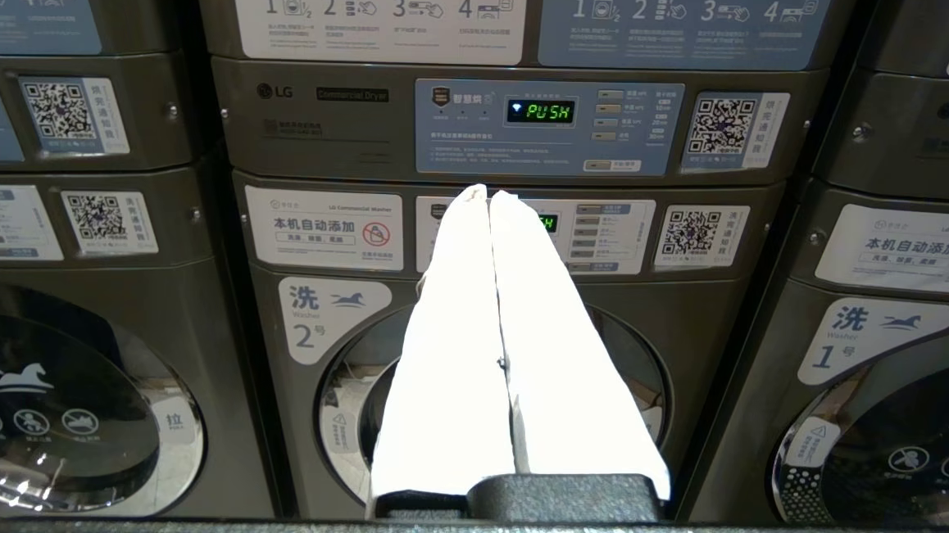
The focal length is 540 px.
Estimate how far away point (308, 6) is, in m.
0.516
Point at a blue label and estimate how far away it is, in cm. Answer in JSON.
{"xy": [637, 15], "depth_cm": 51.5}
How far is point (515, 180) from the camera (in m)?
0.600
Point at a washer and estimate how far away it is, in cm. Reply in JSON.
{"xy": [833, 449], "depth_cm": 78.9}
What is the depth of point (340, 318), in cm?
71.4
